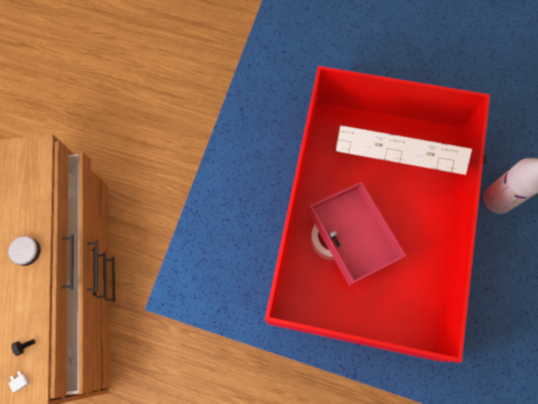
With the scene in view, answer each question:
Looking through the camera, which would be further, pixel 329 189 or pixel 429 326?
pixel 329 189

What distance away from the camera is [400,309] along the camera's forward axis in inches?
48.16

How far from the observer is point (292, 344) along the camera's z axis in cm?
121.3

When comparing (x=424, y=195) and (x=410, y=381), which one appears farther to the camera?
(x=424, y=195)

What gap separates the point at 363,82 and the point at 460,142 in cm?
31.4

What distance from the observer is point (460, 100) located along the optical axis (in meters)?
1.225

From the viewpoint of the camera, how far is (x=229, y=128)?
137.4 centimetres

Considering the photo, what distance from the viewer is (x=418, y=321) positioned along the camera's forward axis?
47.78 inches

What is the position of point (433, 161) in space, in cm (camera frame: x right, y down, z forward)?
(35.4, -8.8, 111.5)

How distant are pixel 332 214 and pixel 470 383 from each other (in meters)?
0.493

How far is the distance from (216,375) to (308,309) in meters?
0.815

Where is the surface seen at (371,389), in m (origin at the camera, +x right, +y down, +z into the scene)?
(0.367, 0.673, 1.860)

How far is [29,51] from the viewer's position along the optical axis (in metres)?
2.310

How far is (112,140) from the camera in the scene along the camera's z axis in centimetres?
217.3

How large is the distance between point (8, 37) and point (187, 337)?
157.3cm

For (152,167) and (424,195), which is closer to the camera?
(424,195)

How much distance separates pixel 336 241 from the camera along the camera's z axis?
1.200 m
